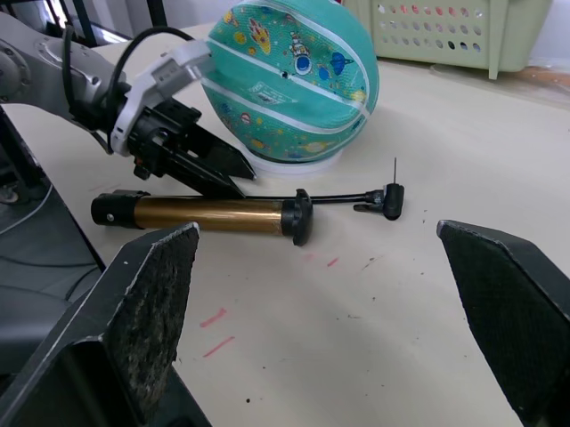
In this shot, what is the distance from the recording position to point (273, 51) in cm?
31.8

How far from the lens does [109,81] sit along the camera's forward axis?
0.910 feet

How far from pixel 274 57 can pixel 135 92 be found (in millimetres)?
128

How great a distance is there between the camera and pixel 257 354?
0.724 feet

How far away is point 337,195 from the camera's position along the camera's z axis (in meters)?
0.33

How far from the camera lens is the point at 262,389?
0.20 metres

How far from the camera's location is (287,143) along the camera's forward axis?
0.32m

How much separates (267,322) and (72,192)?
0.807 feet

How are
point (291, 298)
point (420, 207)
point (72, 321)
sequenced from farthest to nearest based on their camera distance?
point (420, 207)
point (291, 298)
point (72, 321)

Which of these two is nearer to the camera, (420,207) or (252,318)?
(252,318)

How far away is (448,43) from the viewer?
525 mm

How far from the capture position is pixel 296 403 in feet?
0.65

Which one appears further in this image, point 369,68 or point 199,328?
point 369,68

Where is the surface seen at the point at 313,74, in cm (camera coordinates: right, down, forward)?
(2.4, -12.0, 30.4)

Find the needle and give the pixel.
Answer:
(394, 169)

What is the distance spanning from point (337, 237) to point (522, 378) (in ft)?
0.74

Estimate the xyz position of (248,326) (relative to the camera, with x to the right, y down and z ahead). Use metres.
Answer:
(-0.026, 0.077, 0.236)

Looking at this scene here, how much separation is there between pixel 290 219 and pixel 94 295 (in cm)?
21.6
